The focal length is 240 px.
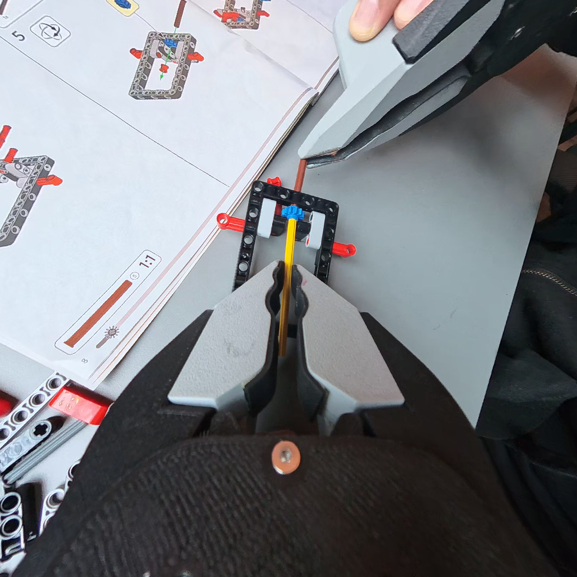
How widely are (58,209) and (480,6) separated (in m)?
0.22

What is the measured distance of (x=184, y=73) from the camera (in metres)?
0.18

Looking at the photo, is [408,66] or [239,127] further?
[239,127]

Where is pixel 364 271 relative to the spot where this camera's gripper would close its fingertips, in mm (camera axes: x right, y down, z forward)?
(56, 2, 26)

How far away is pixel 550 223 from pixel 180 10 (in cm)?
38.7

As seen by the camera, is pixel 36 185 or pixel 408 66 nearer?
pixel 408 66

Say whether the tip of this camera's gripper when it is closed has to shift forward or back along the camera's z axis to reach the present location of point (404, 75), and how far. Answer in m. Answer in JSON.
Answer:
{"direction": "back", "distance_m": 0.042}

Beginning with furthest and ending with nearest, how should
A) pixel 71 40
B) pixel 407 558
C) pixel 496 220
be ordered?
pixel 496 220, pixel 71 40, pixel 407 558

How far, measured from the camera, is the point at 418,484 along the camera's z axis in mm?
46

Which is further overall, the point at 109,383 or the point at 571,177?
the point at 571,177

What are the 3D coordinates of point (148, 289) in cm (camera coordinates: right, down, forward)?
(-7.8, 0.0, 13.5)

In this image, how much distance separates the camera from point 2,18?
0.15 meters

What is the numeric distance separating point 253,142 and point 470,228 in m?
0.20

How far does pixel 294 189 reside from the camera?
0.15 metres

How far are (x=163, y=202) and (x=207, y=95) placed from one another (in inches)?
3.69

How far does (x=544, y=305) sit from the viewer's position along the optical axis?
0.640 feet

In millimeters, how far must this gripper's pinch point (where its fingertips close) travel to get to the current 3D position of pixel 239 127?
111

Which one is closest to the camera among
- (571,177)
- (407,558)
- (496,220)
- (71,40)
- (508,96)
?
(407,558)

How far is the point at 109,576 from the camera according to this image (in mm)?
37

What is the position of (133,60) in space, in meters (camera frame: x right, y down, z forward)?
(-0.107, -0.157, 0.167)

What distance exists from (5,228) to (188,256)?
0.09 m

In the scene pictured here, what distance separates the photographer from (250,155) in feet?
0.57

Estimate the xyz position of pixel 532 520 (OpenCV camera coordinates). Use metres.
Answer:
(0.207, 0.196, 0.205)

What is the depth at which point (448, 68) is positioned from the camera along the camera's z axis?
0.12m

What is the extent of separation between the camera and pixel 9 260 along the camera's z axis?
12.2cm

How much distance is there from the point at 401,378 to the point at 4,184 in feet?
0.69

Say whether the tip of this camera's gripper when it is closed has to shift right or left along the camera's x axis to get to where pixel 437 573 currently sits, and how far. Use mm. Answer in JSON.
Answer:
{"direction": "right", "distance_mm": 23}
